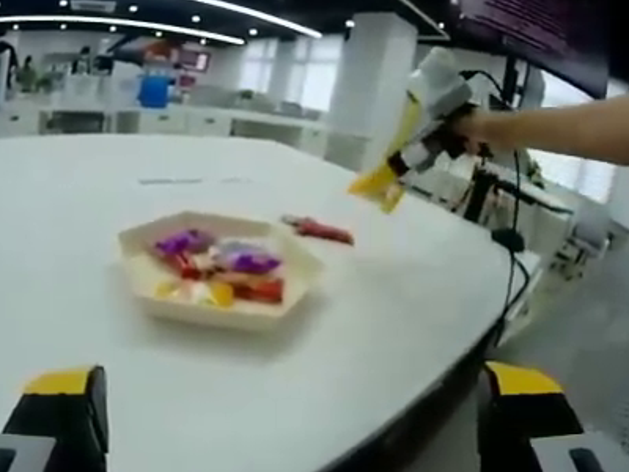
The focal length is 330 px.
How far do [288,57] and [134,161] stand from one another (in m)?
5.19

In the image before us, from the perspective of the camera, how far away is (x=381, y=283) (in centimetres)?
41.2

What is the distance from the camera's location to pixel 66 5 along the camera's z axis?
12.042 feet

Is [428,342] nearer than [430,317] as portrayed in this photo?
Yes

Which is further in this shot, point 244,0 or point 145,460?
point 244,0

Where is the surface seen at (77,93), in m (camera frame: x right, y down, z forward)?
(-1.637, -0.991, 1.728)

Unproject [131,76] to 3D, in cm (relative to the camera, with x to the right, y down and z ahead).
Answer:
(-138.0, -121.7, 204.1)

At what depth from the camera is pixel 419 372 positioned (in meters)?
0.27

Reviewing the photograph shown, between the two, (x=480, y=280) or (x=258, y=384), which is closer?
(x=258, y=384)

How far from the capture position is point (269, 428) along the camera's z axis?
7.37 inches

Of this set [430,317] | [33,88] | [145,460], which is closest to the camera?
[145,460]

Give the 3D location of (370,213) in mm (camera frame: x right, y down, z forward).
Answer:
(118, -47, 692)

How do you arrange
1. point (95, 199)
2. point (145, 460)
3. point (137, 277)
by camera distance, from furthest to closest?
point (95, 199) → point (137, 277) → point (145, 460)

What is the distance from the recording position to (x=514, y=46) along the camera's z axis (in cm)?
71.9

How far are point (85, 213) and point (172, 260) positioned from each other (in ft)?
0.67

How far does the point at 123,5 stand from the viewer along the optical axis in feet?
13.94

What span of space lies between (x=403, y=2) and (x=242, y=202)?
13.878 feet

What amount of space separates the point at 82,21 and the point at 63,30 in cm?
43.2

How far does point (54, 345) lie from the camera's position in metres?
0.18

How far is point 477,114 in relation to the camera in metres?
0.35

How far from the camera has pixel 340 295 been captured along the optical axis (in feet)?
1.21

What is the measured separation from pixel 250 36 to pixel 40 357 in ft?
20.61

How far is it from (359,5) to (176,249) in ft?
16.54
